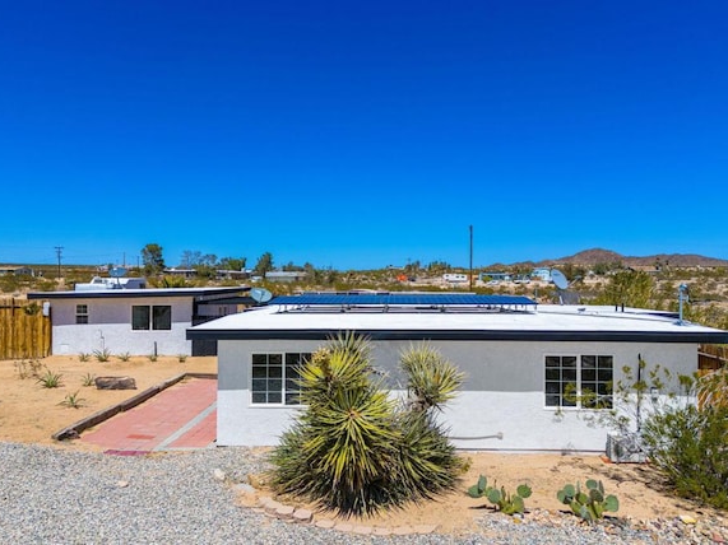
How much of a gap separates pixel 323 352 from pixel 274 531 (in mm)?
2445

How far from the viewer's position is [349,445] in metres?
7.00

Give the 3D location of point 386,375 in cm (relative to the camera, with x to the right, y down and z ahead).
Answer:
(38, 169, 830)

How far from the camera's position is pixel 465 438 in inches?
393

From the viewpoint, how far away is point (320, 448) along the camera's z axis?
721 centimetres

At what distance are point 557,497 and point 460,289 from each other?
3866cm

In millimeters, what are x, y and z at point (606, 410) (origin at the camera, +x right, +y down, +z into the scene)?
(4740, 2710, 9832)

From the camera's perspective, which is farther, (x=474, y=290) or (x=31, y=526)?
(x=474, y=290)

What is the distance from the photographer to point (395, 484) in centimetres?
762

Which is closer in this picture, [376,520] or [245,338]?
[376,520]

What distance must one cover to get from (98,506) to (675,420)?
350 inches

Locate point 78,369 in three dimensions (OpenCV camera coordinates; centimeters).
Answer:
(-1030, 353, 1841)

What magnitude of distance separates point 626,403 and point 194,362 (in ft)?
51.9

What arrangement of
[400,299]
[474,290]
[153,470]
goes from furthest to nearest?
[474,290], [400,299], [153,470]

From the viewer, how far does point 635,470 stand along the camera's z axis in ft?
29.7

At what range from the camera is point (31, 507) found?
23.8ft

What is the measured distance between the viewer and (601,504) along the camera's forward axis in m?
6.99

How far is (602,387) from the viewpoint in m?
9.94

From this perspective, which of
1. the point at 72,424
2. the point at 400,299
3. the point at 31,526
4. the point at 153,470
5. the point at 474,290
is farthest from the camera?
the point at 474,290

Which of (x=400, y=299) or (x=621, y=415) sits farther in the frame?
(x=400, y=299)

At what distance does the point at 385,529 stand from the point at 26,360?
1921cm

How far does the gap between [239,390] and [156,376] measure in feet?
28.6

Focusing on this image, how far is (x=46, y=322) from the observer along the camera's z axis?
21217 millimetres
